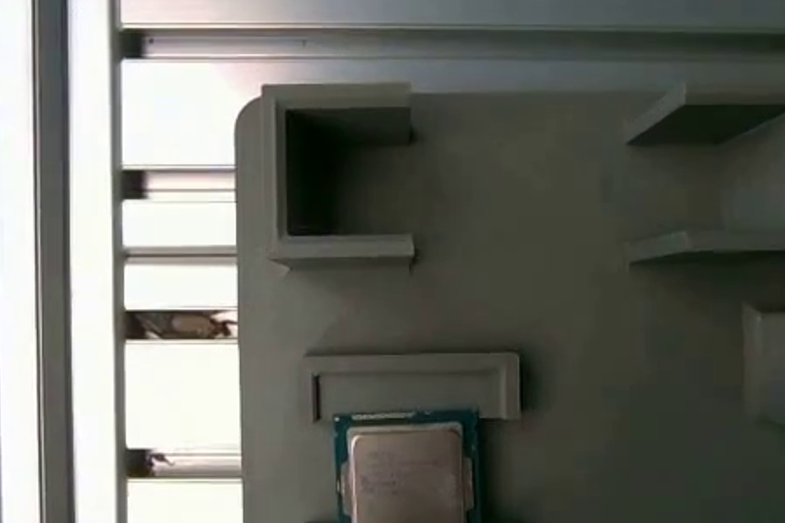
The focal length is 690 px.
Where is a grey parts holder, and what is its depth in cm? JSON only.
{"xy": [749, 147], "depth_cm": 17.9}
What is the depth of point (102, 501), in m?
0.199
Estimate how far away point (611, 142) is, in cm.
19.1
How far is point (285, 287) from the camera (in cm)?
19.1
